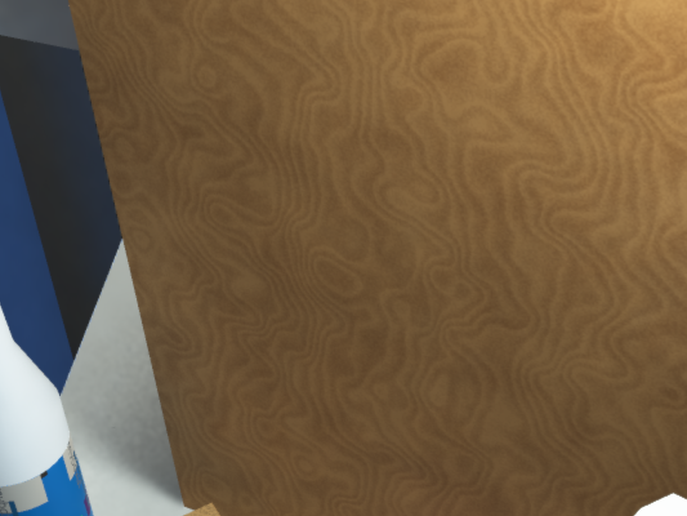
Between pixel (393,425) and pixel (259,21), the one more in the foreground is pixel (259,21).
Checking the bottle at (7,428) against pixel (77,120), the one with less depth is the bottle at (7,428).
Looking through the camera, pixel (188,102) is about 619 millimeters away.
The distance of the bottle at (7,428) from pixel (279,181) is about 183 millimeters.
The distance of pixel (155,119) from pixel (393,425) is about 189 millimeters.
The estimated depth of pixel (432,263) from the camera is 598 millimeters.
